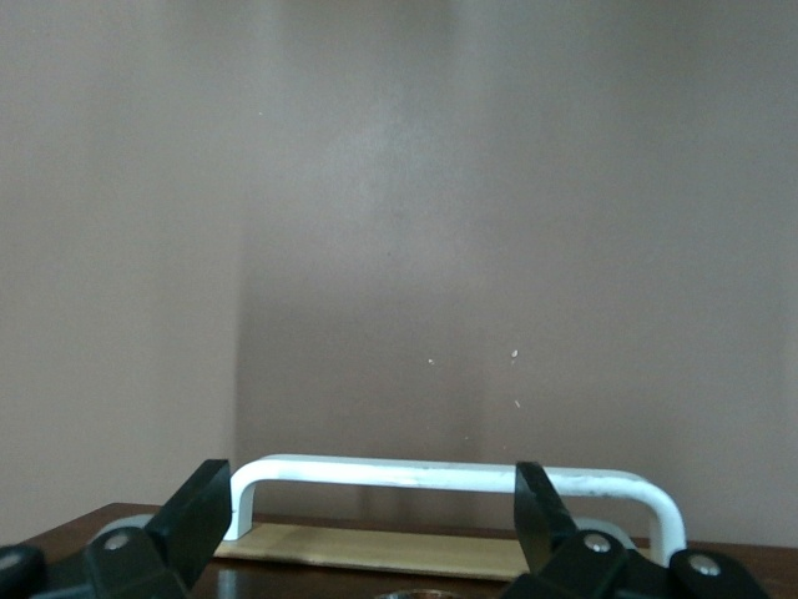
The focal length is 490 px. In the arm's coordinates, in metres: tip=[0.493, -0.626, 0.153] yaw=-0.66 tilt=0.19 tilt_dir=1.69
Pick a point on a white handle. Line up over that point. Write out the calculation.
White handle: pixel (308, 468)
Going straight down, the gripper lands at: (421, 409)
Error right in the picture ≈ -0.029 m
Error up in the picture ≈ 0.002 m
Picture right, in the arm's axes = (cos(yaw), sin(yaw)) = (cos(-0.66), sin(-0.66)) = (0.790, -0.613)
Picture up, in the arm's axes = (-sin(yaw), cos(yaw)) = (0.613, 0.790)
Move = error right × picture right + error up × picture up = -0.029 × (0.790, -0.613) + 0.002 × (0.613, 0.790) = (-0.022, 0.019) m
New position = tip + move = (0.493, -0.626) + (-0.022, 0.019) = (0.471, -0.607) m
Distance to move = √((-0.022)² + 0.019²) = 0.029 m
Lined up before the move (within 0.02 m)? 0.029 ≥ 0.02, so no
